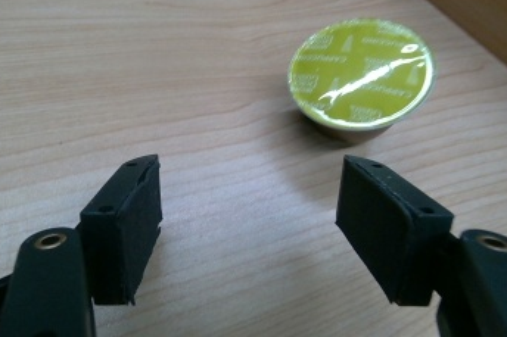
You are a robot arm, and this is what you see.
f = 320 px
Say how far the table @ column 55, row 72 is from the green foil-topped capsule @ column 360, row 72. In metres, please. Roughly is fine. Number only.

0.14

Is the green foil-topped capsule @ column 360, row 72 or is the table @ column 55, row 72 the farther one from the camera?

table

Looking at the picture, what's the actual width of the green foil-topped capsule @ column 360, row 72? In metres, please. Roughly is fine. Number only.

0.05

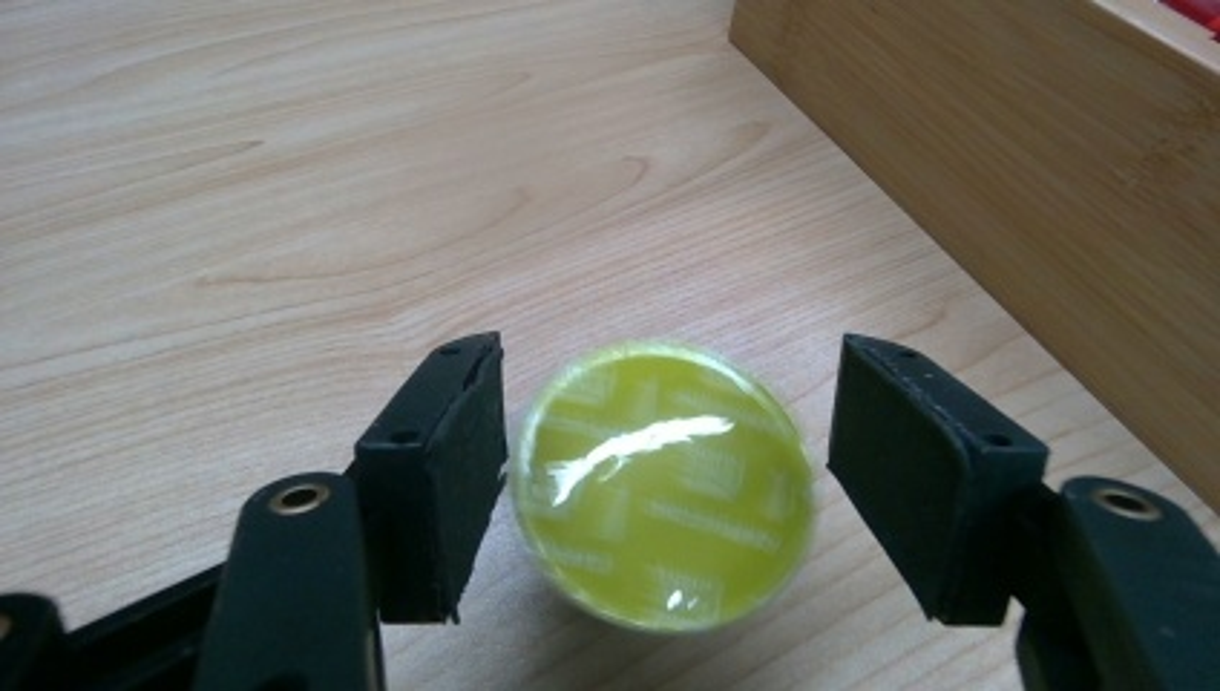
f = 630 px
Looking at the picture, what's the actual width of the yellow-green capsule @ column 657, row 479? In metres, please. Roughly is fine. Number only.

0.04

